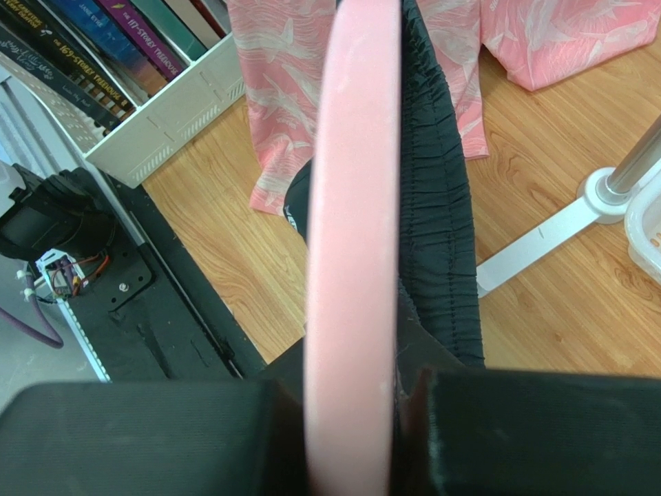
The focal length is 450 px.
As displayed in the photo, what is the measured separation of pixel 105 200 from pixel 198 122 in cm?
15.6

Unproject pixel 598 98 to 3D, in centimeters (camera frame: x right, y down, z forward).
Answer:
(32.2, -18.0, 50.3)

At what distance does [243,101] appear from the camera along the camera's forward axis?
1.979 ft

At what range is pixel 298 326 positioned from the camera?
1.668 feet

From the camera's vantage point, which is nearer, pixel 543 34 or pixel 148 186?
pixel 543 34

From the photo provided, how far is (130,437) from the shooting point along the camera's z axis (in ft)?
0.108

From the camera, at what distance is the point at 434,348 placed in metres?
0.091

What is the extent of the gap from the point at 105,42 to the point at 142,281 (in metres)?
0.271

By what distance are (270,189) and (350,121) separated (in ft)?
1.600

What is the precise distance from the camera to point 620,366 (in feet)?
1.401

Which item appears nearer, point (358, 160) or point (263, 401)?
point (263, 401)

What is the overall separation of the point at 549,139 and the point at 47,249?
0.566 metres

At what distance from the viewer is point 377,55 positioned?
0.228ft

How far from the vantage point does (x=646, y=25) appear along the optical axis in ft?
1.662

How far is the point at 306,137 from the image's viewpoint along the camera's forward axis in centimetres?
48.9

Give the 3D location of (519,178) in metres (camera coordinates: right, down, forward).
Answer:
(0.221, -0.081, 0.499)

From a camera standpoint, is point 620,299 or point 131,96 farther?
point 131,96
